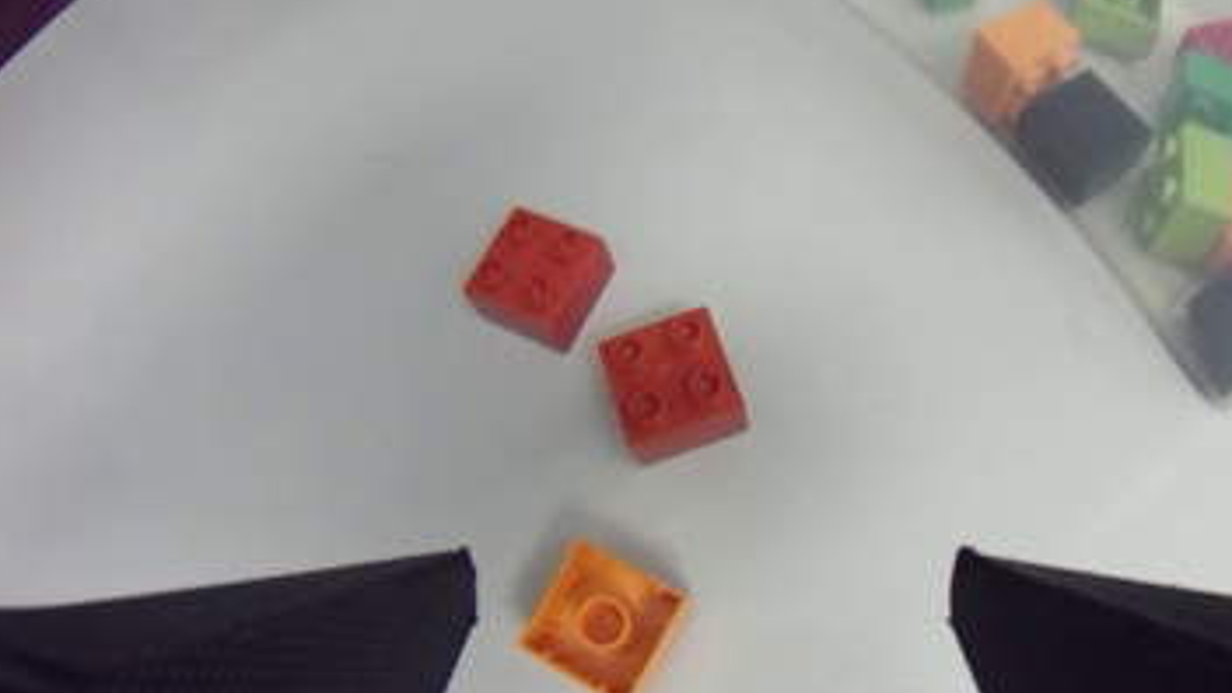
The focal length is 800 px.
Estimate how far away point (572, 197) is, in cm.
25.4
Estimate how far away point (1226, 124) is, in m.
0.144
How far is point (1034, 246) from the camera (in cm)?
23.5
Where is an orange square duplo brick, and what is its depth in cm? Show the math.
Location: (607, 617)
Edges: (542, 586), (659, 656)
Span in the image = sqrt((659 - 542)**2 + (656 - 586)**2) = 136 px
True span ~ 3.3 cm
Distance from the camera = focal length * true span / span in the image = 800 * 3.3 / 136 = 19.4 cm
